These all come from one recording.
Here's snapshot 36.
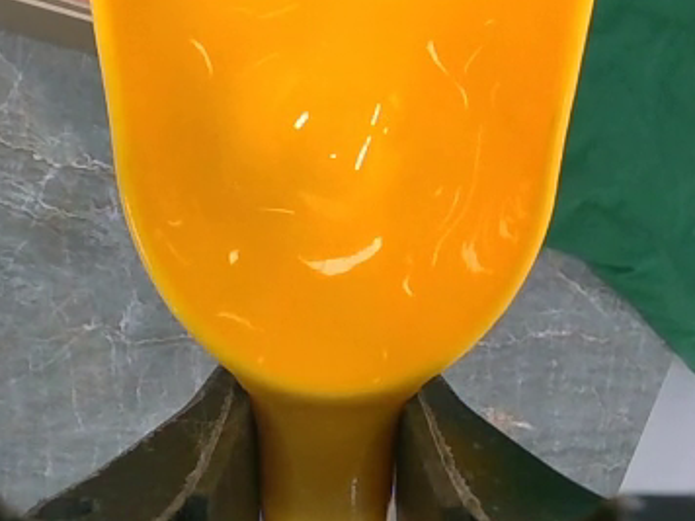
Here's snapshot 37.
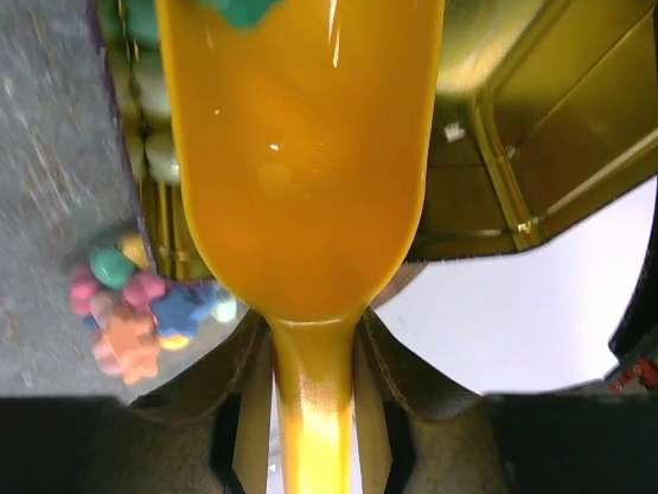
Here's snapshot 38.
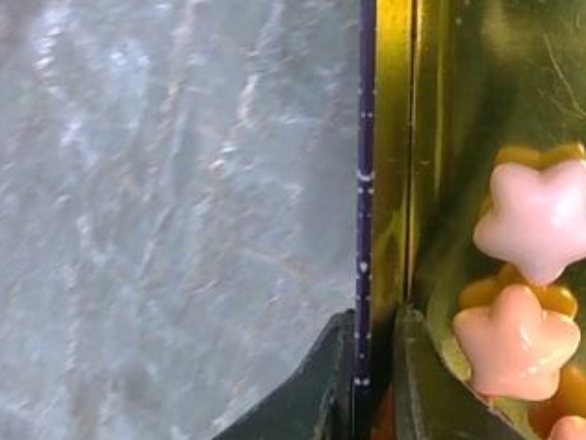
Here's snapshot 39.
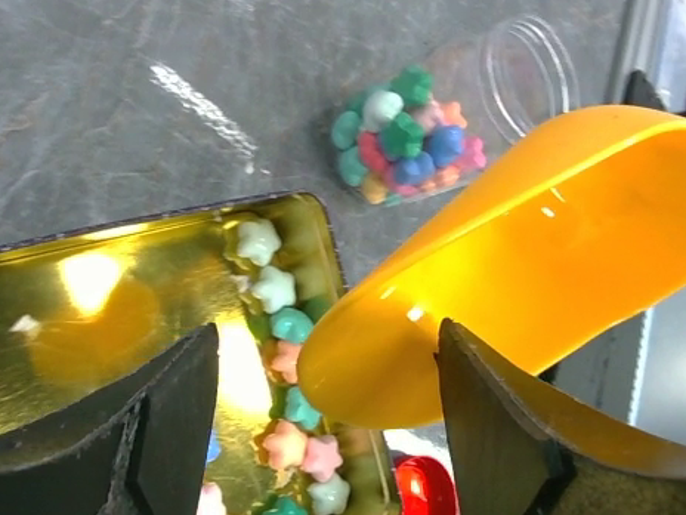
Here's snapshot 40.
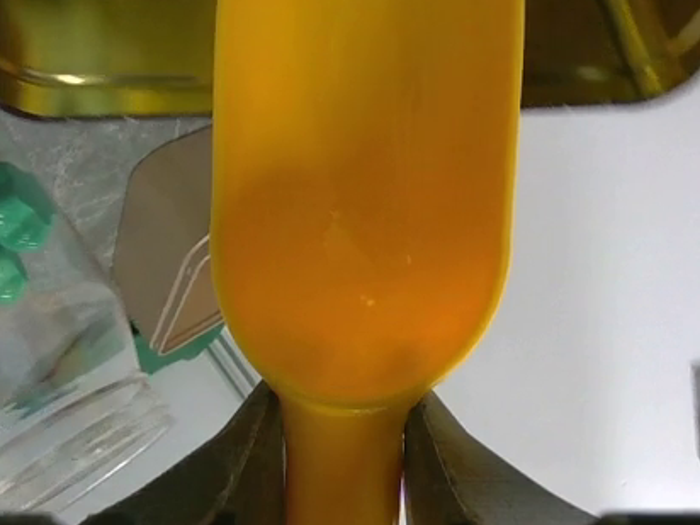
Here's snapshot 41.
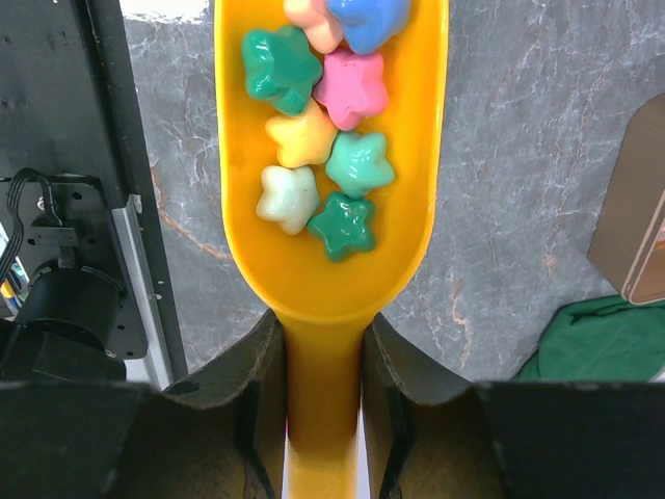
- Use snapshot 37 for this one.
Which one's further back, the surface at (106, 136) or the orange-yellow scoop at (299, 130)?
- The surface at (106, 136).
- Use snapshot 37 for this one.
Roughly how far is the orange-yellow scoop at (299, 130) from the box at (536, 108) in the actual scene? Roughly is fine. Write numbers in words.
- One hundred forty-three millimetres.
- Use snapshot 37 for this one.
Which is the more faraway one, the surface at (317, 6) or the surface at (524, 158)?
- The surface at (524, 158).
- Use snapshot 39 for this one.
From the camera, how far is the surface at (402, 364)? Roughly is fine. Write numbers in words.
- One hundred fifty-three millimetres.
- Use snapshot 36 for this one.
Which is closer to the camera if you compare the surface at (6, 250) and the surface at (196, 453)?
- The surface at (196, 453).
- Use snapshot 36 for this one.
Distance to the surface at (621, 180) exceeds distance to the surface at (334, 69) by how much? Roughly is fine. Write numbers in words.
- Three hundred one millimetres.
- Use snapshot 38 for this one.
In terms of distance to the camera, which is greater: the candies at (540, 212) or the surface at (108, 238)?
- The surface at (108, 238).
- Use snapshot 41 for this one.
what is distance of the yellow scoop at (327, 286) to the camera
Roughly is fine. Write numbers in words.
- One hundred sixteen millimetres.
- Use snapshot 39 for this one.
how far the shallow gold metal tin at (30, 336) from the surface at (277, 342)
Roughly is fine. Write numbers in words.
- One hundred seventeen millimetres.
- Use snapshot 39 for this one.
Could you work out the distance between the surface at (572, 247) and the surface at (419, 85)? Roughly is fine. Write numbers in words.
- One hundred seventy-six millimetres.
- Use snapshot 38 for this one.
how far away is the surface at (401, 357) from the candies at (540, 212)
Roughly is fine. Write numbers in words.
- Forty-nine millimetres.
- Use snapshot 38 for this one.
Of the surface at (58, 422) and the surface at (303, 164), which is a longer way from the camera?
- The surface at (58, 422).
